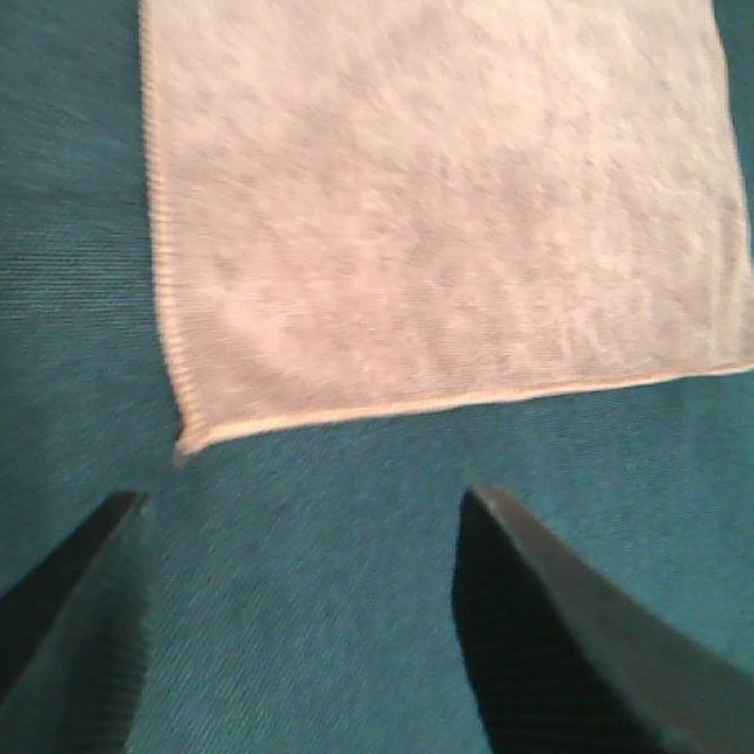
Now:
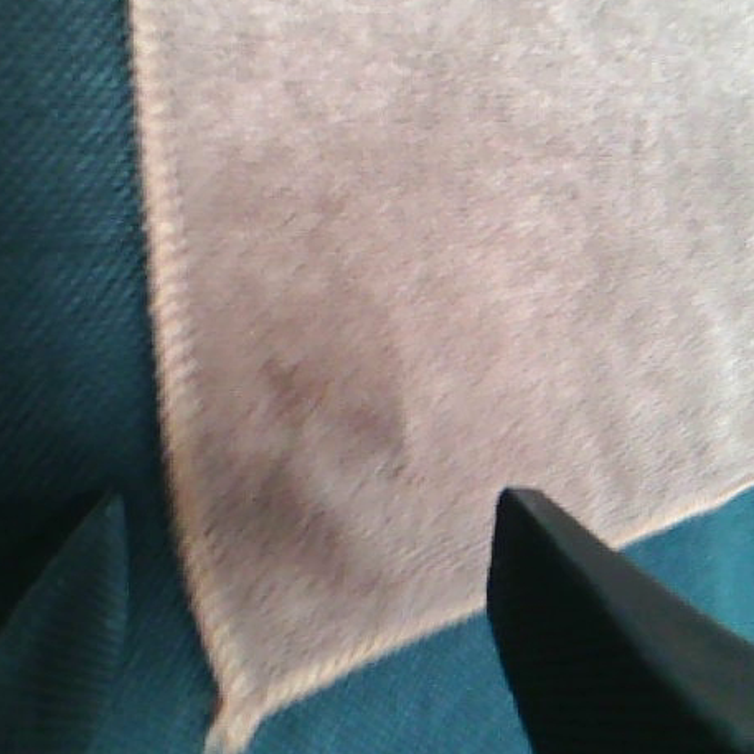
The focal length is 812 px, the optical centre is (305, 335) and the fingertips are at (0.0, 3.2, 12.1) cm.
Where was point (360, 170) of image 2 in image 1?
[265, 164]
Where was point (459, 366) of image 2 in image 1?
[327, 277]
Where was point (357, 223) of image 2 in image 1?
[263, 191]
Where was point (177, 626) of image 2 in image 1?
[161, 382]
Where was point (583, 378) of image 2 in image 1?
[411, 299]
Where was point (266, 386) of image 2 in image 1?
[212, 266]
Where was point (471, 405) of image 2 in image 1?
[335, 300]
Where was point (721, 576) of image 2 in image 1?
[530, 453]
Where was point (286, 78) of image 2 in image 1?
[222, 114]
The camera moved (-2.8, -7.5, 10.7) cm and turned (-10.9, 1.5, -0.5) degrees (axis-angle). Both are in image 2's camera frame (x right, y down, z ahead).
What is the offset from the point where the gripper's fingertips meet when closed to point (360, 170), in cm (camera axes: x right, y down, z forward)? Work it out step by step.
Match in image 1: (265, 164)
Lens distortion: small
With the camera's turn undone = (265, 164) rotated by (10.9, -1.5, 0.5) degrees = (243, -7)
Parallax in y = -7 - 170 = -177 px
Pixels from centre = -7 - 335 = -342 px
Depth = (focal length * move down - pixels from centre * move ahead) / parallax = (812 * (-7.5) - (-342) * 10.7) / (-177) = (-6090 - (-3659.4)) / (-177) = -2430.6 / (-177) = 13.7 cm
Right of the camera = (x - centre x) * depth / focal length = (360 - 305) * 13.7 / 812 = 0.9 cm
Down from the camera = (y - centre y) * depth / focal length = (170 - 335) * 13.7 / 812 = -2.8 cm
From the fingertips = (right, down, depth) - fingertips = (0.9, -2.8, 13.7) - (0.0, 3.2, 12.1) = (0.9, -6.0, 1.6) cm
Is that point where the fingertips would close? no
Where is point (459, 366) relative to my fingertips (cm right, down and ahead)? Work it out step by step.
Match in image 1: (327, 277)
Lens distortion: small
With the camera's turn undone = (327, 277) rotated by (10.9, -1.5, 0.5) degrees = (307, 118)
Parallax in y = 118 - 366 = -248 px
Pixels from centre = 118 - 335 = -217 px
Depth = (focal length * move down - pixels from centre * move ahead) / parallax = (812 * (-7.5) - (-217) * 10.7) / (-248) = (-6090 - (-2321.9)) / (-248) = -3768.1 / (-248) = 15.2 cm
Right of the camera = (x - centre x) * depth / focal length = (459 - 305) * 15.2 / 812 = 2.9 cm
Down from the camera = (y - centre y) * depth / focal length = (366 - 335) * 15.2 / 812 = 0.6 cm
From the fingertips = (right, down, depth) - fingertips = (2.9, 0.6, 15.2) - (0.0, 3.2, 12.1) = (2.9, -2.6, 3.1) cm
Is that point where the fingertips would close? no
